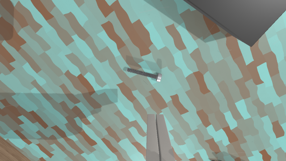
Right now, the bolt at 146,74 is 6.5cm from the gripper tips.
